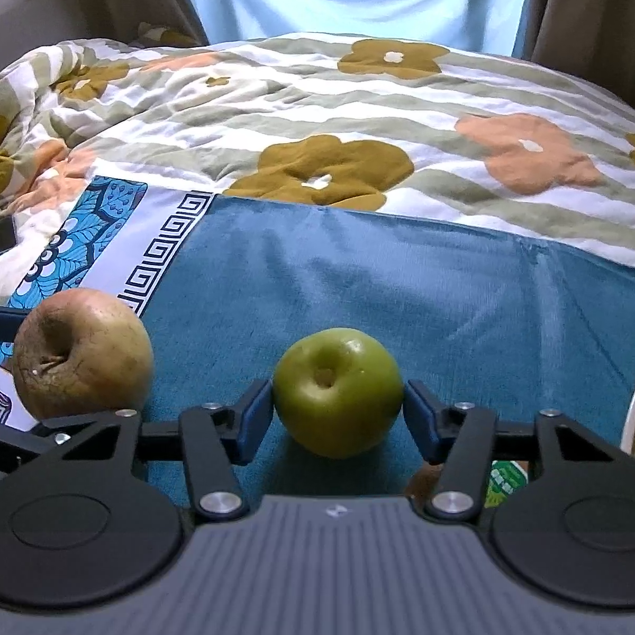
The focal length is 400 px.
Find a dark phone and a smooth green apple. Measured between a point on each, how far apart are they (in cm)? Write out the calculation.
Dark phone: pixel (0, 236), depth ≈ 56.5 cm
Smooth green apple: pixel (338, 392), depth ≈ 12.8 cm
Gap across the image ≈ 68.2 cm
Depth gap = 56.5 − 12.8 = 43.7 cm
Straight-line distance = √(gap across the image² + depth gap²) = √(68.2² + 43.7²) = 81.0 cm
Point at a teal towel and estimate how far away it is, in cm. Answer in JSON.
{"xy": [382, 298], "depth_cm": 22.2}
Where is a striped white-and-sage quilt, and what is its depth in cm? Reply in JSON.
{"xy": [382, 123], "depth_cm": 66.6}
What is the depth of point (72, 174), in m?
0.684
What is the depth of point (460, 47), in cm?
117.8
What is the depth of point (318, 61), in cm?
90.3
